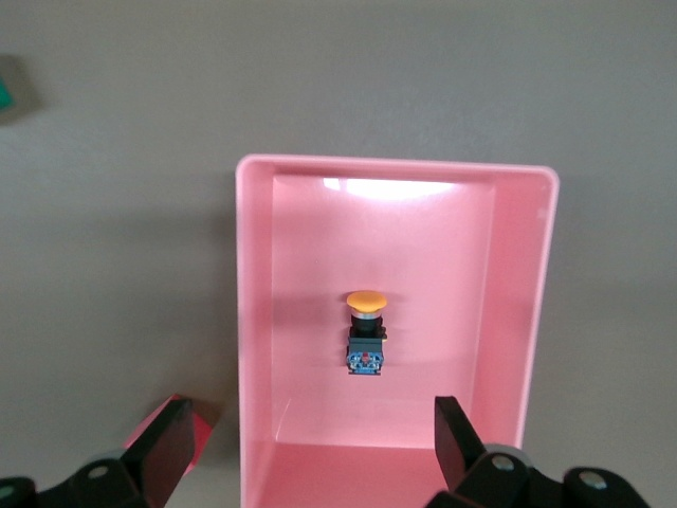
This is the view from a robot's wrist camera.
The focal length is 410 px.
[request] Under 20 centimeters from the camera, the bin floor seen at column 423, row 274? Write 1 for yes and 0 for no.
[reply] 0
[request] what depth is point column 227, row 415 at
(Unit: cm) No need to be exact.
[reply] approx. 45 centimeters
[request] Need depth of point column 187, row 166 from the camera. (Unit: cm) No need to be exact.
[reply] approx. 40 centimeters
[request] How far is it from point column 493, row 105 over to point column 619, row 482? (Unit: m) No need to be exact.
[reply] approx. 0.36 meters
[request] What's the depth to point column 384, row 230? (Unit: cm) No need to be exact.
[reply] approx. 41 centimeters
